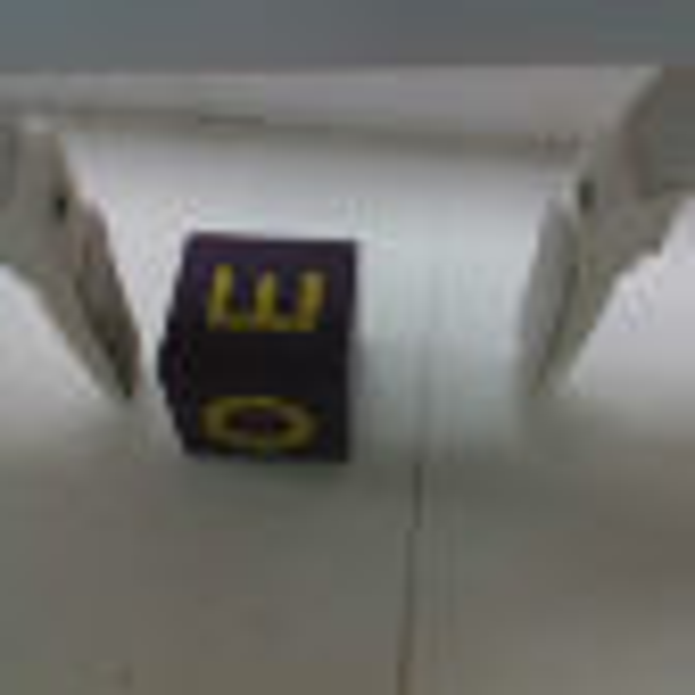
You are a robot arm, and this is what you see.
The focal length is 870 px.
For the log: distance between the purple block located at (260, 351) and the spot at pixel (426, 632)? In mm, please.
roughly 61 mm

For the log: distance between the spot at pixel (376, 417) and the spot at pixel (153, 666)? In mm, please.
roughly 66 mm

For the log: distance between the spot at pixel (202, 318) and the spot at pixel (210, 393)? In mm, please.
roughly 14 mm

For the log: distance between the spot at pixel (293, 119) and the spot at pixel (4, 492)? In mm, please.
roughly 123 mm

Check whether the spot at pixel (376, 417) lies at a greater depth than the spot at pixel (153, 666).
yes

